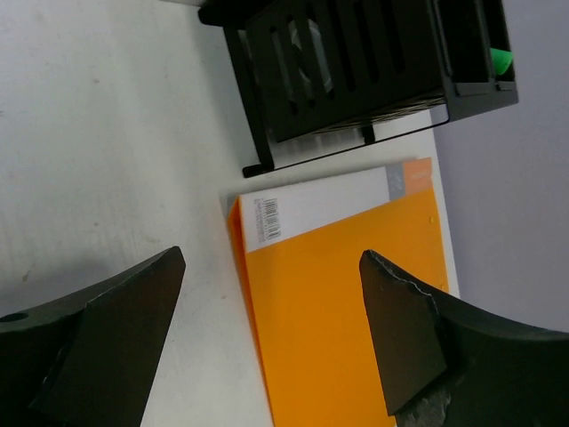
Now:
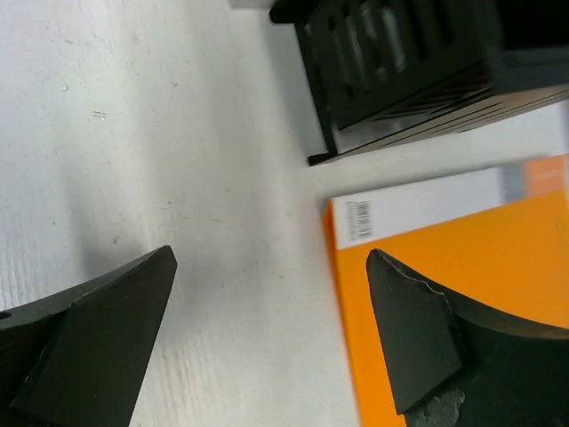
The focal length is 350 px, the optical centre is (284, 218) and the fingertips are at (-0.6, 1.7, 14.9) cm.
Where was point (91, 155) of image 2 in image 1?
out of view
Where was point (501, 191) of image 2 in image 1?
[388, 189]
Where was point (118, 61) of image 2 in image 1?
[18, 45]
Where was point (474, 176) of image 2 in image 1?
[366, 175]
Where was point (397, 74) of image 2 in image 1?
[347, 93]
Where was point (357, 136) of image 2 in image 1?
[286, 146]
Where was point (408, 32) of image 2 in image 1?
[361, 54]
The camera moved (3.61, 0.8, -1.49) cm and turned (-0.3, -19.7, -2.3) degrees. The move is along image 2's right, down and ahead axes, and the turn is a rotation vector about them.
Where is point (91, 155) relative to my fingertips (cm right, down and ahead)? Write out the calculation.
In image 1: out of view, so can't triangulate
Estimated depth ≈ 17.6 cm
Right of the camera ≈ -9.9 cm
Down from the camera ≈ -3.2 cm
From the fingertips = (right, down, depth) - fingertips = (-9.9, -3.2, 17.6) - (-0.6, 1.7, 14.9) = (-9.3, -4.9, 2.7) cm
Would the fingertips close on that exact spot? no
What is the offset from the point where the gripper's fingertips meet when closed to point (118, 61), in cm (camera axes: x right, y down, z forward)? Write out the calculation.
In image 1: (18, 45)
Lens distortion: small
Without the rotation = (18, 45) rotated by (0.3, 19.7, 2.3) degrees = (179, 64)
Shift in x = 179 - 118 = 61 px
Pixels from centre = 179 - 284 = -105 px
Depth = (focal length · move right - pixels from centre · move ahead) / shift = (350 · 3.61 - (-105) · (-1.49)) / 61 = (1263.5 - 156.45) / 61 = 1107.05 / 61 = 18.1 cm
Right of the camera ≈ -8.7 cm
Down from the camera ≈ -8.2 cm
From the fingertips = (right, down, depth) - fingertips = (-8.7, -8.2, 18.1) - (-0.6, 1.7, 14.9) = (-8.1, -9.9, 3.2) cm
Would the fingertips close on that exact spot? no
